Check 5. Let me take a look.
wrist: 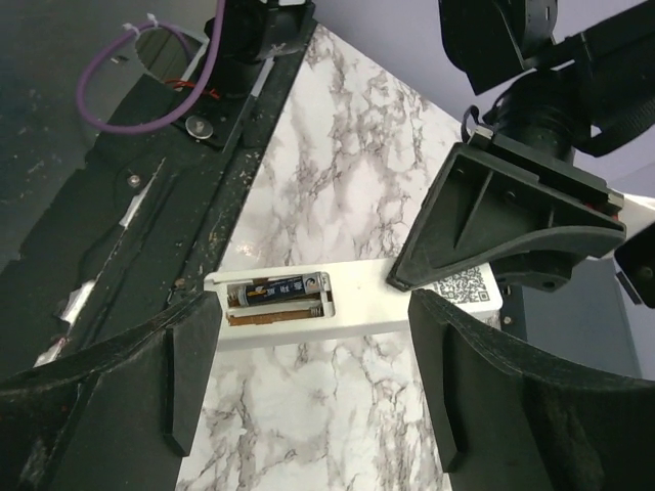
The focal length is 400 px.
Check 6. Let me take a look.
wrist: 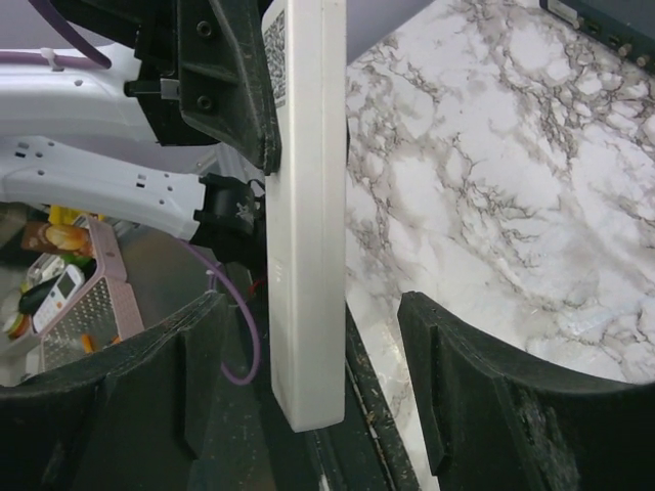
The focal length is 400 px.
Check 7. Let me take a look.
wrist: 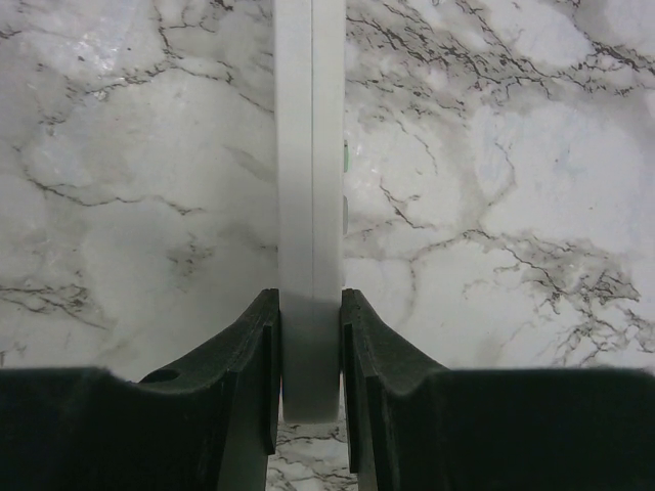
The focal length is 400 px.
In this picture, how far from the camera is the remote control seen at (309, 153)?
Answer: ~11.1 centimeters
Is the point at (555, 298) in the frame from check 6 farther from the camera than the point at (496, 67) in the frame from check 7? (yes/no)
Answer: yes
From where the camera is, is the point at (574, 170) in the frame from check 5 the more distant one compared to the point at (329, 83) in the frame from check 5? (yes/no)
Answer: no
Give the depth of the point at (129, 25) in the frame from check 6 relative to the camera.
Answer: ~24.2 centimeters
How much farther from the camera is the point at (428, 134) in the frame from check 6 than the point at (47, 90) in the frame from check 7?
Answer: 39.8 centimeters
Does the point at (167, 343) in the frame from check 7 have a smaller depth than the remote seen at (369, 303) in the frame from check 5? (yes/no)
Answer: yes
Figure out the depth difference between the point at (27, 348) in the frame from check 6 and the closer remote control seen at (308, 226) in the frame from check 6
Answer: ~178.7 centimeters
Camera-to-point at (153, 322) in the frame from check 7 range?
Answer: ~15.1 centimeters
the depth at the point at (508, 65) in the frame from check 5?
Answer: ~25.3 centimeters
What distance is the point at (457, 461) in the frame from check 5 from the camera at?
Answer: ~9.7 centimeters
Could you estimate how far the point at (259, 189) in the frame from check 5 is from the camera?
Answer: ~46.7 centimeters
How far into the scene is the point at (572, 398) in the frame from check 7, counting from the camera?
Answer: ~3.3 centimeters
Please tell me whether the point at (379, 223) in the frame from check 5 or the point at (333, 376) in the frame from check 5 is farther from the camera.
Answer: the point at (379, 223) in the frame from check 5
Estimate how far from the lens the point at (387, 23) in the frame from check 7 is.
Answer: ~15.5 centimeters
